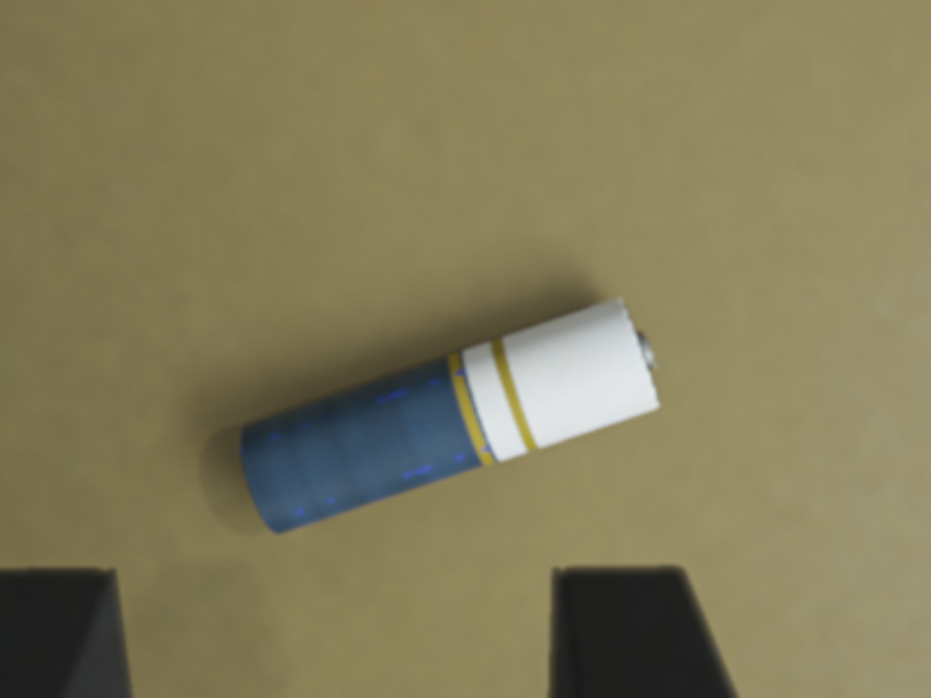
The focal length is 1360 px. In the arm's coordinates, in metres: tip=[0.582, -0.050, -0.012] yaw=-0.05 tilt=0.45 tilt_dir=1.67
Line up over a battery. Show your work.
Battery: pixel (447, 417)
Where the gripper would land: (433, 517)
Gap right in the picture ≈ 0.003 m
Gap up in the picture ≈ 0.014 m
Picture right, in the arm's axes = (cos(yaw), sin(yaw)) = (cos(-0.05), sin(-0.05)) = (0.999, -0.050)
Picture up, in the arm's axes = (-sin(yaw), cos(yaw)) = (0.050, 0.999)
Move = gap right × picture right + gap up × picture up = 0.003 × (0.999, -0.050) + 0.014 × (0.050, 0.999) = (0.004, 0.014) m
Target = tip + move = (0.582, -0.050) + (0.004, 0.014) = (0.586, -0.036) m
Length of the move = √(0.004² + 0.014²) = 0.015 m
Already lined up (within 0.02 m)? 0.015 < 0.02, so yes
